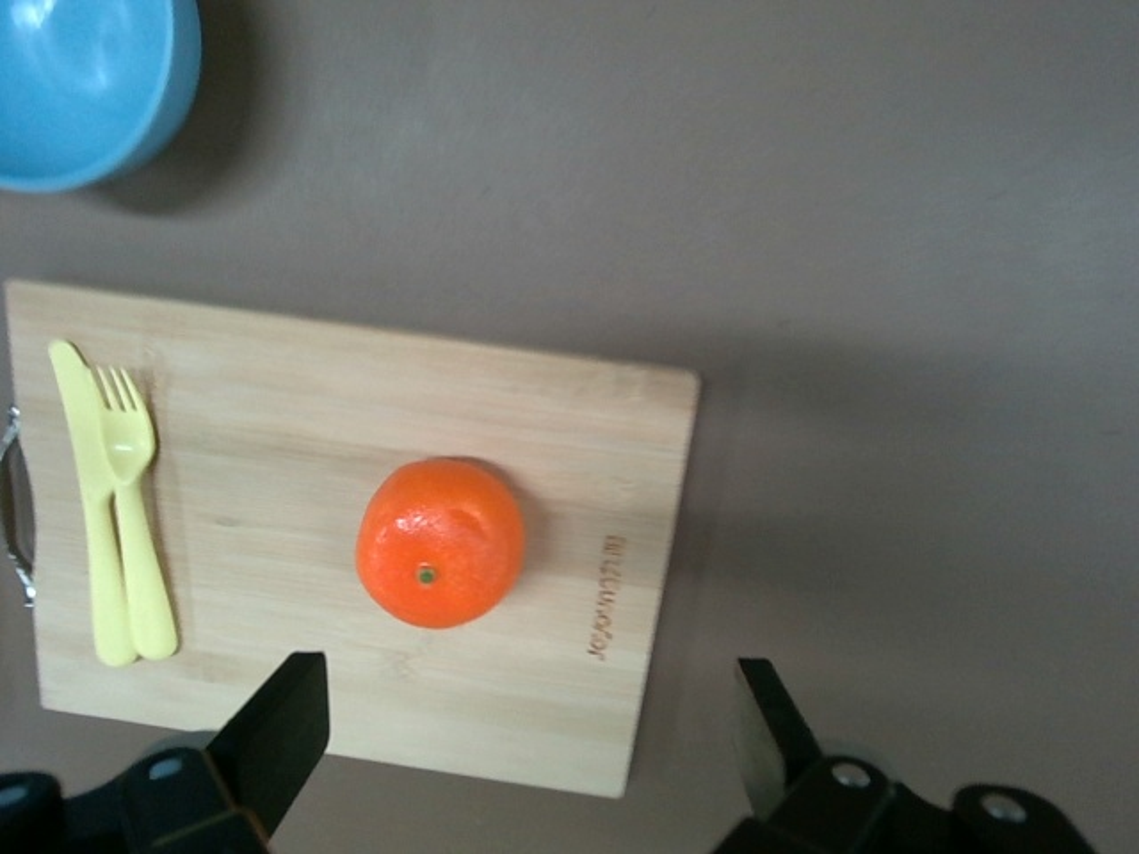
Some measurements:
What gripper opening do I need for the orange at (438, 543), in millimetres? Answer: Approx. 73 mm
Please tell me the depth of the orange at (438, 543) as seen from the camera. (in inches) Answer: Approx. 11.4 in
